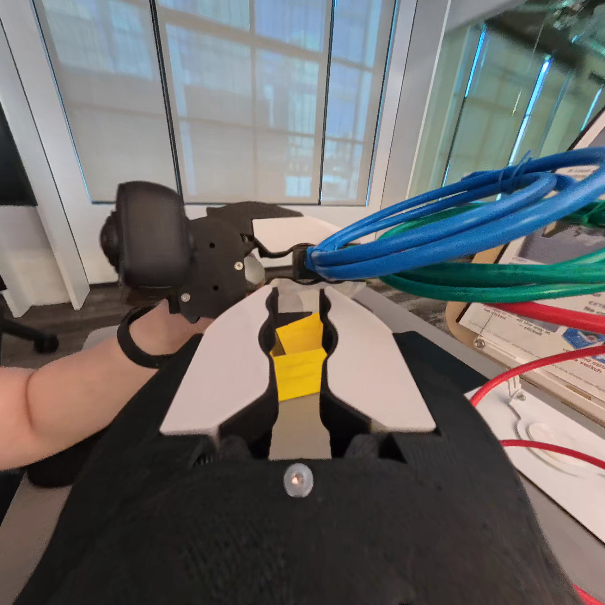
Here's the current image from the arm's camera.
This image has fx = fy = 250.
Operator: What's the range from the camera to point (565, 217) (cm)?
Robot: 12 centimeters
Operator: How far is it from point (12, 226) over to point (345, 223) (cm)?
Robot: 309 centimeters
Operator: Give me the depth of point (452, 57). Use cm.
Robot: 269 centimeters
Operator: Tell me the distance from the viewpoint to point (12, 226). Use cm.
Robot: 183 centimeters
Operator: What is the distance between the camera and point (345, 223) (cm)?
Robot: 333 centimeters
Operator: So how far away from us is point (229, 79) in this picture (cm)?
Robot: 228 centimeters
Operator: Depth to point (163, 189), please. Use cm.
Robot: 10 centimeters
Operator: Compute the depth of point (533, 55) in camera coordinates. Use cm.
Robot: 361 centimeters
